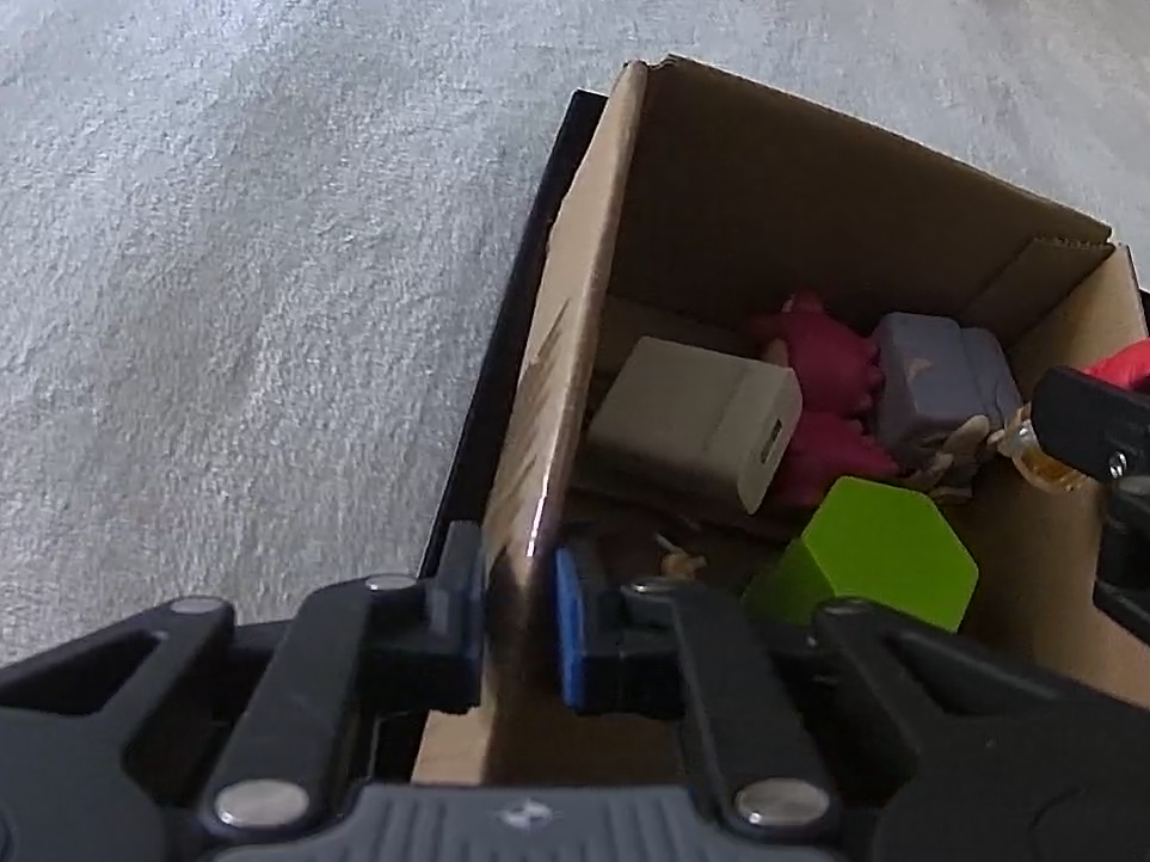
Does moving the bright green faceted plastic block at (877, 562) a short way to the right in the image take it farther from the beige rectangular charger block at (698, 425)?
Yes
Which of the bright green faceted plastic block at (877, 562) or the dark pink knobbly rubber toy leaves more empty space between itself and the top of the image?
The bright green faceted plastic block
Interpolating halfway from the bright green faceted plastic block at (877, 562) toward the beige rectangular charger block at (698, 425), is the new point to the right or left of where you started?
Left
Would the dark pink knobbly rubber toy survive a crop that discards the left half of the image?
Yes
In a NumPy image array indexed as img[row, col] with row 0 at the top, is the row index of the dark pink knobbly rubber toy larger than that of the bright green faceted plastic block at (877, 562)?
No
